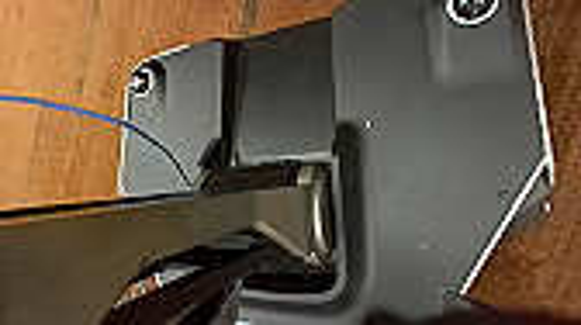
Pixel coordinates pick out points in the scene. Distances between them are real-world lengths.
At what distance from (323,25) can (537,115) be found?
12.50 inches

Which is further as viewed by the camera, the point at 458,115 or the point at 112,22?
the point at 112,22

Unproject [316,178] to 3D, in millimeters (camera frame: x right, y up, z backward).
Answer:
(31, -18, -367)

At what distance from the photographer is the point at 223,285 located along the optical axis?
20.2 centimetres

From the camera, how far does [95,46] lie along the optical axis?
1.062m

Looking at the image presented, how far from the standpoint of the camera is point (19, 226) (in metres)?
0.111

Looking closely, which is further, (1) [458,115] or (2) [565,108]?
(2) [565,108]

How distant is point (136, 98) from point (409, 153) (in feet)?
1.619

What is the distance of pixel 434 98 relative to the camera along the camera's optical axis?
1.261 ft

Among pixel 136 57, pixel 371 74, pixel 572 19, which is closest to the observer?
pixel 371 74

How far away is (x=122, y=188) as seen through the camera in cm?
57.2

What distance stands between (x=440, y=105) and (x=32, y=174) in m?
1.516

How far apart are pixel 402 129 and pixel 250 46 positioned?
31.1 centimetres

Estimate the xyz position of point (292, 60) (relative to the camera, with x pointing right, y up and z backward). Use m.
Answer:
(0.004, 0.167, -0.511)

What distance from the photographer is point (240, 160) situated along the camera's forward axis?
50.9cm

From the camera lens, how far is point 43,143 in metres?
1.229

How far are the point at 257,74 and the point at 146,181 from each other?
26.8cm

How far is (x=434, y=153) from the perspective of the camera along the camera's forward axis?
37.4 cm

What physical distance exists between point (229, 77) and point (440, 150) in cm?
35.2

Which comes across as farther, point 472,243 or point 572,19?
point 572,19

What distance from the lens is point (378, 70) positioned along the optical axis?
0.401m

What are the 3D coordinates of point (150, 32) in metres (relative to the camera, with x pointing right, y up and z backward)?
(-0.419, 0.391, -0.940)

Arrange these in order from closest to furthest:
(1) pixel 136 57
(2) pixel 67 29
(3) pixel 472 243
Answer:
(3) pixel 472 243 < (1) pixel 136 57 < (2) pixel 67 29
